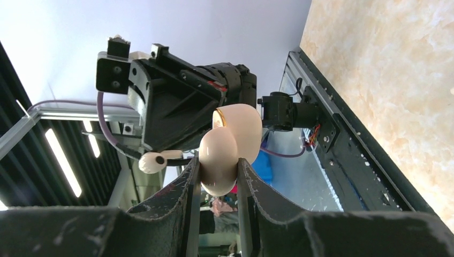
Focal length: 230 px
A gripper closing on the pale earbud at (152, 161) needs an opening of about 1.9 centimeters.
Looking through the camera, the pale earbud at (152, 161) is about 15.6 centimeters away.
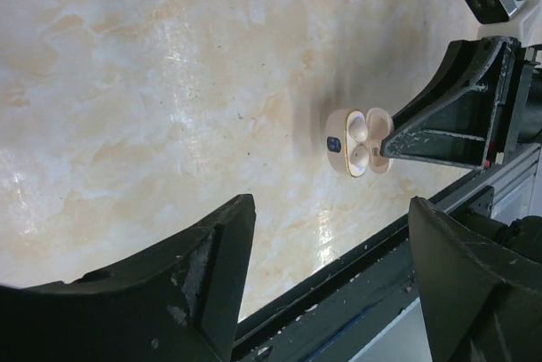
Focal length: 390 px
A gripper closing on the small cream rounded charging case needs an opening of about 4.4 centimeters.
Looking through the camera, the small cream rounded charging case is about 29.0 centimeters away.
